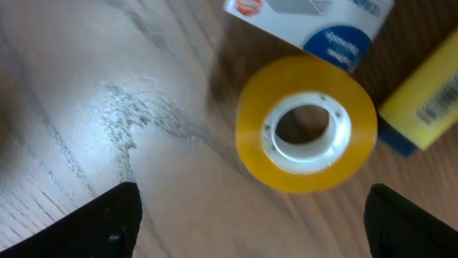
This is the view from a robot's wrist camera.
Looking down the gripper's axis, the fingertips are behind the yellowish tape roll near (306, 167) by 23 mm.
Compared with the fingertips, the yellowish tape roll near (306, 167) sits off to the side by 23 mm right.
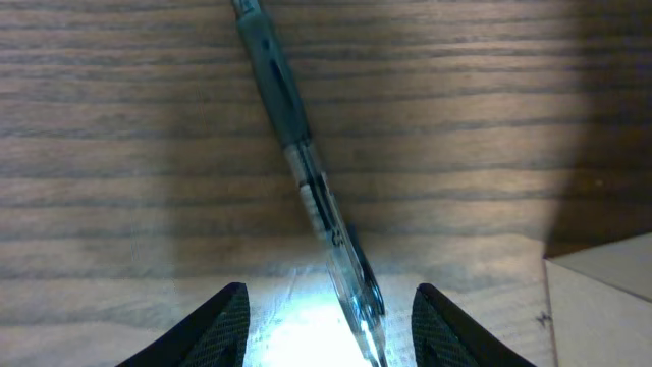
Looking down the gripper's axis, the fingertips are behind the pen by 20 mm.
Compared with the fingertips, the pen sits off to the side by 8 mm right.
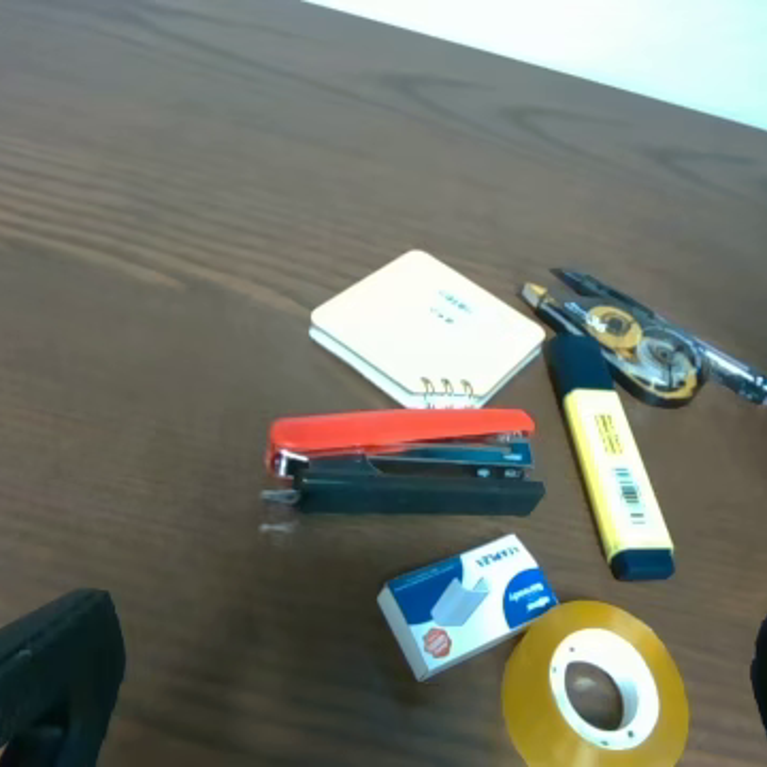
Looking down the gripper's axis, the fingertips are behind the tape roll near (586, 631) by 93 mm.
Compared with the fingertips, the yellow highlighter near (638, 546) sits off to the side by 75 mm right.
